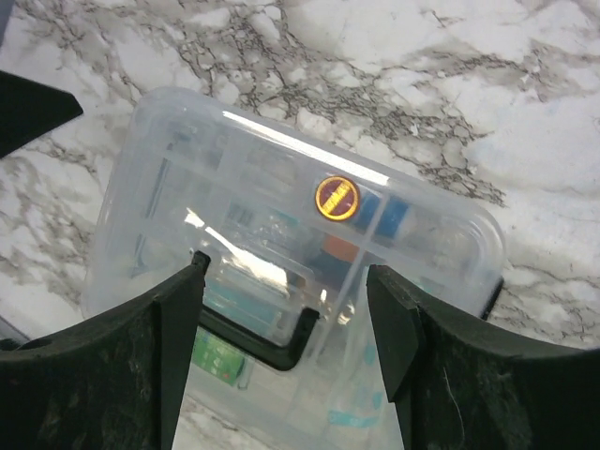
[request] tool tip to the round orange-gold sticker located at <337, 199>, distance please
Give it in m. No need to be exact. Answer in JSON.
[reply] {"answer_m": 0.06}
